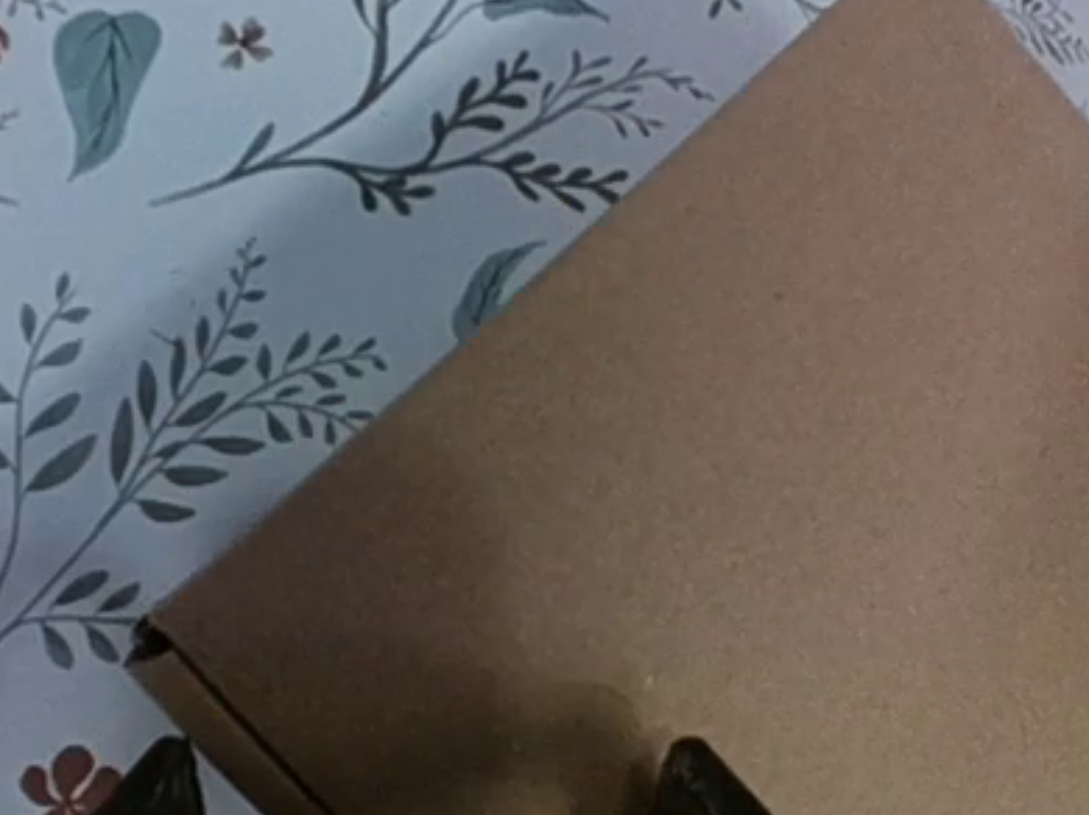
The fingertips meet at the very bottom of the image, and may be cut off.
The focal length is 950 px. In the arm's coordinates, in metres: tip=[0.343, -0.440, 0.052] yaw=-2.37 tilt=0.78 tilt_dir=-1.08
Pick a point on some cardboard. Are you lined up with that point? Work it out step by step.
Cardboard: at (878, 470)
Going straight down, the gripper lands at: (431, 792)
Error right in the image: about 0.058 m
Error up in the image: about 0.035 m
Image right, in the arm's axes = (cos(yaw), sin(yaw)) = (cos(-2.37), sin(-2.37)) = (-0.717, -0.697)
Image up, in the arm's axes = (-sin(yaw), cos(yaw)) = (0.697, -0.717)
Move = error right * image right + error up * image up = 0.058 * (-0.717, -0.697) + 0.035 * (0.697, -0.717) = (-0.017, -0.066) m
Target = tip + move = (0.343, -0.440) + (-0.017, -0.066) = (0.326, -0.506) m
Distance to move = sqrt((-0.017)^2 + (-0.066)^2) = 0.068 m
Lined up (within 0.02 m)? 0.068 >= 0.02, so no
